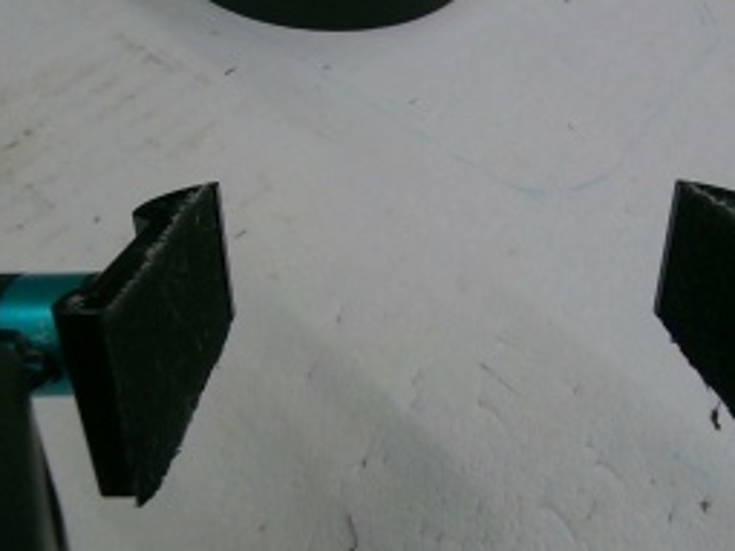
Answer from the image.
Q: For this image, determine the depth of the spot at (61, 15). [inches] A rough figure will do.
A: 10
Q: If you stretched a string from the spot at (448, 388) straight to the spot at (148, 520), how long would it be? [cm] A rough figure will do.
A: 8
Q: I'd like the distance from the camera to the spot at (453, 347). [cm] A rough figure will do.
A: 18
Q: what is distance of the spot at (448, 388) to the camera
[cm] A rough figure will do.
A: 17
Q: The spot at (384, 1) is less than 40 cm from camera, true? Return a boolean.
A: True
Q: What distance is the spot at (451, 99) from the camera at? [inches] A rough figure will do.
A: 9
